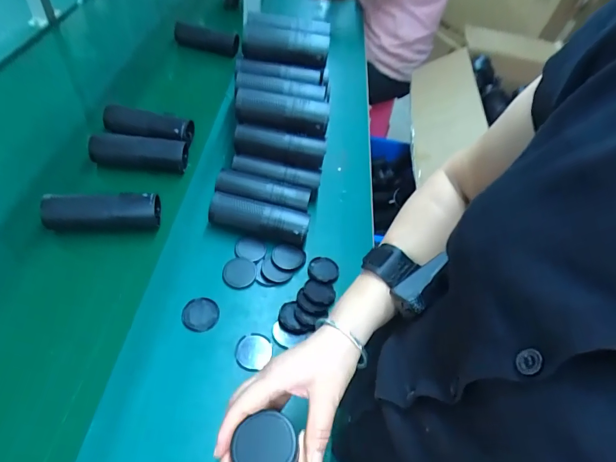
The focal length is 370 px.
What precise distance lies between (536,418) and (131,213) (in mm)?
579

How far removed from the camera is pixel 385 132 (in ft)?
6.944

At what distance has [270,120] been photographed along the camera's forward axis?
65.6 centimetres

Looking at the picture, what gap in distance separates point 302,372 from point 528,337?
0.194 metres

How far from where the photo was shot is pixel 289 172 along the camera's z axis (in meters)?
0.675

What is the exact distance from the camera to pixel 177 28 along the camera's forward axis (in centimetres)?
102.2

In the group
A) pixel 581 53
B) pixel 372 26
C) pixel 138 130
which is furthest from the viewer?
pixel 372 26

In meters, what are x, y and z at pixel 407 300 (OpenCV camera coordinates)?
(0.084, 0.059, 0.314)

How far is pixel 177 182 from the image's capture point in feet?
2.404

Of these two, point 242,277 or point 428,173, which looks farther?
point 428,173

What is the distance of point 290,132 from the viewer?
0.650 m

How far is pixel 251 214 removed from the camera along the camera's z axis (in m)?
0.613

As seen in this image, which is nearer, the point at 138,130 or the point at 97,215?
the point at 97,215

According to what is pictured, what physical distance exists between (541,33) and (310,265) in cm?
227.6

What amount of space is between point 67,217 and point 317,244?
1.381ft

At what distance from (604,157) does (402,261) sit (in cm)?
20.2

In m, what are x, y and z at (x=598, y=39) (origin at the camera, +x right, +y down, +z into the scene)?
(0.164, -0.108, 0.211)

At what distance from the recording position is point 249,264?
1.930ft

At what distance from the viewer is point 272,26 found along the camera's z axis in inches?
28.38

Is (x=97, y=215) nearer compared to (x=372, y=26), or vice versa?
(x=97, y=215)

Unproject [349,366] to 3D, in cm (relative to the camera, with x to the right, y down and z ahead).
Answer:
(3.6, 11.8, 32.5)

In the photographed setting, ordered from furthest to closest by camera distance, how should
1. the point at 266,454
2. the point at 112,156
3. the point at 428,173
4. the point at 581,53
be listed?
the point at 428,173 → the point at 112,156 → the point at 266,454 → the point at 581,53
